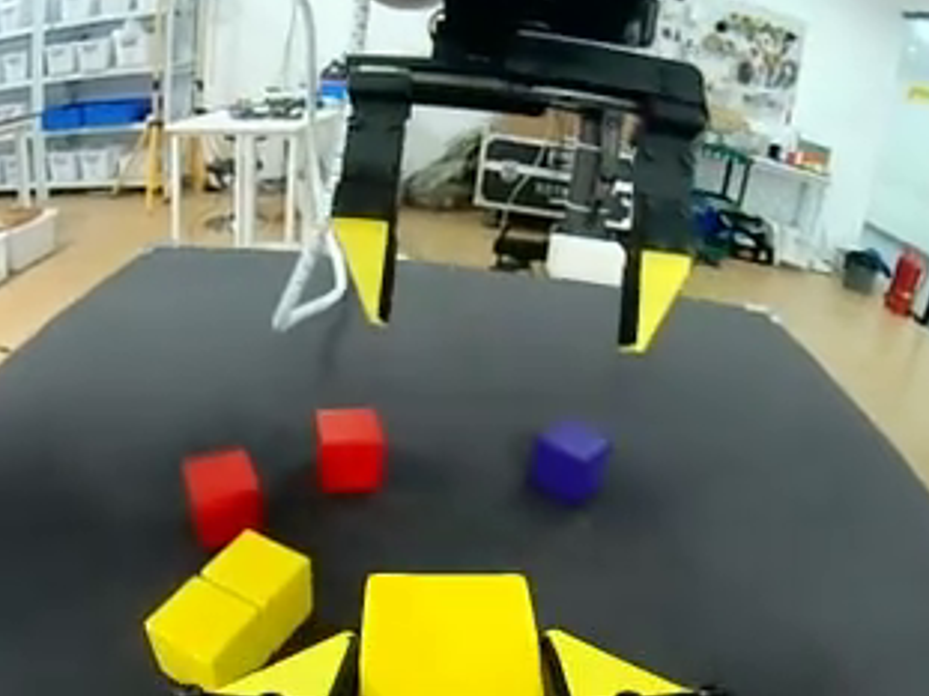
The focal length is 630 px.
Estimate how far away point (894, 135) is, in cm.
371.1
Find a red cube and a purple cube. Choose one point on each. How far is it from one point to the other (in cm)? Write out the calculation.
Red cube: pixel (350, 440), depth ≈ 29.8 cm
Purple cube: pixel (569, 455), depth ≈ 31.4 cm
Difference in the image plane ≈ 10.7 cm
Depth difference = 31.4 - 29.8 = 1.6 cm
Total distance = √(difference in the image plane² + depth difference²) = √(10.7² + 1.6²) = 10.8 cm
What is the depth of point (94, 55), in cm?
328.7
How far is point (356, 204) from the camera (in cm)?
20.7
